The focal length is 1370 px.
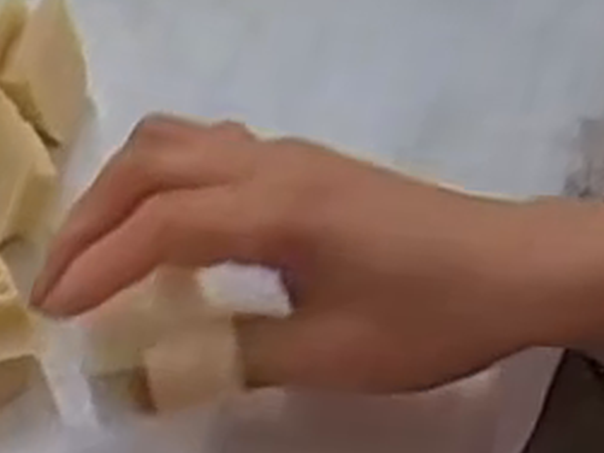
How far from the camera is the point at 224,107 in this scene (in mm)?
488

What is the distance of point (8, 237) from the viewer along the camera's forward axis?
0.429m

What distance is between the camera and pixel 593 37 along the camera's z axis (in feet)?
1.787

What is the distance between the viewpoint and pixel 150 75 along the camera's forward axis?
490mm

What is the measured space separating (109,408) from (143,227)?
0.275ft

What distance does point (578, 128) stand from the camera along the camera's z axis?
501 mm

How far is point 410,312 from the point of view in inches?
13.79

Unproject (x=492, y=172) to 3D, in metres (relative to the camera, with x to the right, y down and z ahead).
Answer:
(0.063, -0.018, 0.481)

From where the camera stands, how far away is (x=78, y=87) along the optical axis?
47.7 centimetres

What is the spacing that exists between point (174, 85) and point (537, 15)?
148 millimetres

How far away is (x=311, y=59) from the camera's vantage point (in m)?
0.511

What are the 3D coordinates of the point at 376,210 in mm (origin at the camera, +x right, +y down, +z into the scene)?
(18, -4, 352)

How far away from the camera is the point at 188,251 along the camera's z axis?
1.126 ft

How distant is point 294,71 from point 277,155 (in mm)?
143

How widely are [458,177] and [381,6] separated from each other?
0.297 ft

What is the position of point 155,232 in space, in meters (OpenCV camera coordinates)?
(-0.037, 0.001, 0.342)

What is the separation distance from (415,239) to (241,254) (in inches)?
1.70

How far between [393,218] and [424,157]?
13.0 cm
